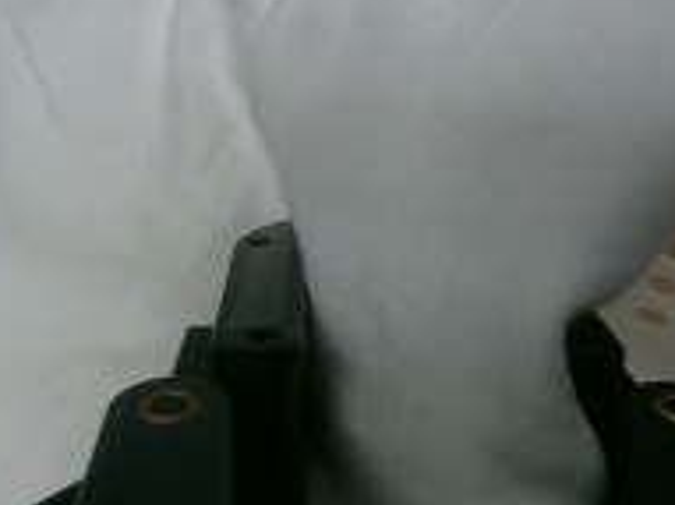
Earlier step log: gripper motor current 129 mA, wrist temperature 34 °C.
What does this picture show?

It shows a close-up of soft, pale fabric between the black fingers of a gripper.

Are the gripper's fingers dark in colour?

Yes, they are black.

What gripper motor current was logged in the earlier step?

The logged gripper motor current was 129 mA.

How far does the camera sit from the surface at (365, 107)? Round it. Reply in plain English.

I'd say 3 inches.

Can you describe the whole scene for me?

Pale white and grey fabric fills most of the view, with part of it bulging between two black gripper fingers. The fingers come up from the bottom and have brass-coloured rings on them. At the right edge there is a bit of a light surface with tan spots.

